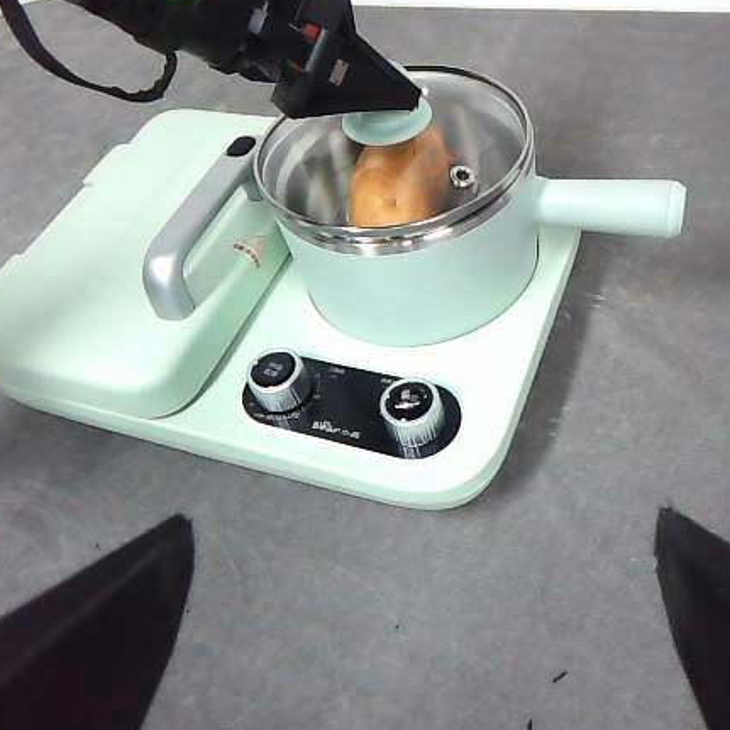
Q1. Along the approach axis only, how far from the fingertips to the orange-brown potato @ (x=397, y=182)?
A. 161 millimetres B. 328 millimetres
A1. B

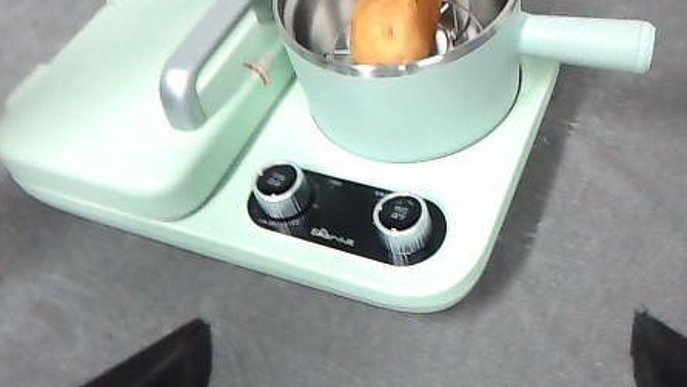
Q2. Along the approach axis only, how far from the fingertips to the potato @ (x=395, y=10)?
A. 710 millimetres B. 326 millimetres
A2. B

